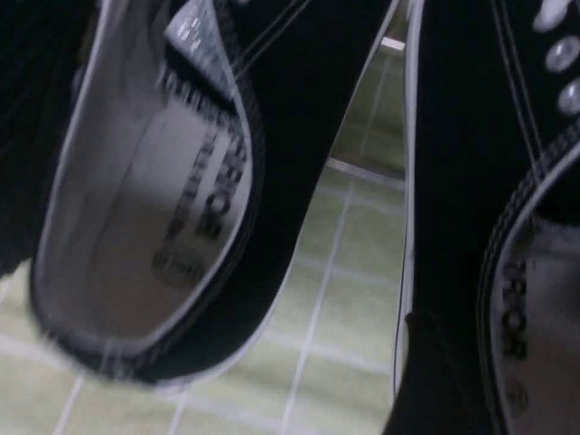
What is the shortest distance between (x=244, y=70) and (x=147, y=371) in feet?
0.304

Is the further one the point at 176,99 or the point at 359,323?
the point at 359,323

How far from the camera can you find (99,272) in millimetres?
153

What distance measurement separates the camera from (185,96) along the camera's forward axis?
183 mm

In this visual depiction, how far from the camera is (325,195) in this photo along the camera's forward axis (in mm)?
289

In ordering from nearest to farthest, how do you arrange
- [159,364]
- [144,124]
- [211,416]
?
1. [159,364]
2. [144,124]
3. [211,416]

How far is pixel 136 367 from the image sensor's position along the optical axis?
12.6 cm

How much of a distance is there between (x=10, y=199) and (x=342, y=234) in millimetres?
153

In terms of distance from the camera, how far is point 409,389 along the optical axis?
0.288 feet

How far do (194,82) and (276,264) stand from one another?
0.064 meters

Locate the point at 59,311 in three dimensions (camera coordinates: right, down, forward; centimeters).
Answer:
(-5.3, 2.2, 12.9)

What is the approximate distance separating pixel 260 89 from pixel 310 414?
0.158 metres

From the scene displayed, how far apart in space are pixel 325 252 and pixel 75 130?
15.5 centimetres

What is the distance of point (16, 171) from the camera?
189mm

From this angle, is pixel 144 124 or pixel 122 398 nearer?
pixel 144 124

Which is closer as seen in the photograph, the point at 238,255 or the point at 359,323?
the point at 238,255

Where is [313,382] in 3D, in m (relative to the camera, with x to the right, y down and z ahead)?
(0.011, 0.079, 0.260)

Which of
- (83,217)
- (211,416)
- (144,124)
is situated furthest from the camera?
(211,416)

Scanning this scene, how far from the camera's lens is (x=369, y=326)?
0.882 ft

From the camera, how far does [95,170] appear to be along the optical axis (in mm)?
161

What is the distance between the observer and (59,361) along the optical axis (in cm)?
26.2

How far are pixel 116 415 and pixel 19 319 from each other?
0.066 metres

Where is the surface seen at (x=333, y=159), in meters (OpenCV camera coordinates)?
(0.024, -0.031, 0.295)
